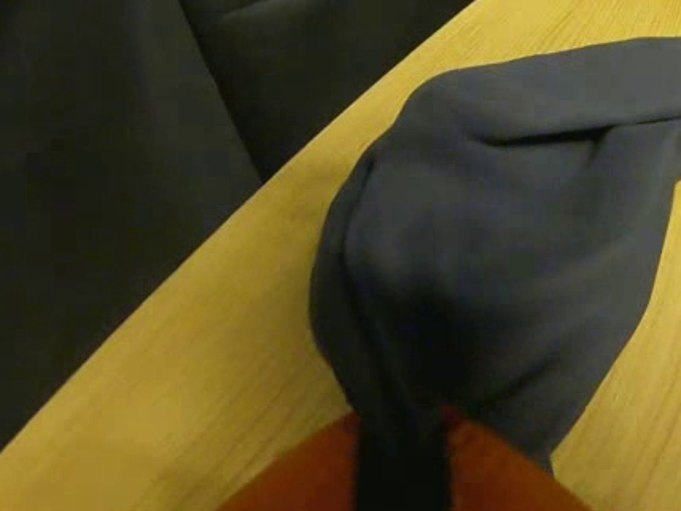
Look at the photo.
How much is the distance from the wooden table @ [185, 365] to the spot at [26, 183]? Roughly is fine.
about 16 inches
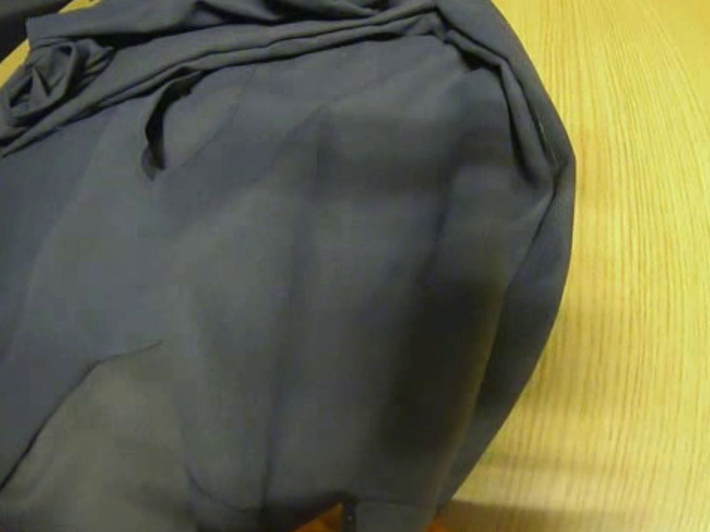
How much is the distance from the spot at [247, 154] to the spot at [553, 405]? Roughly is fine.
about 7 inches
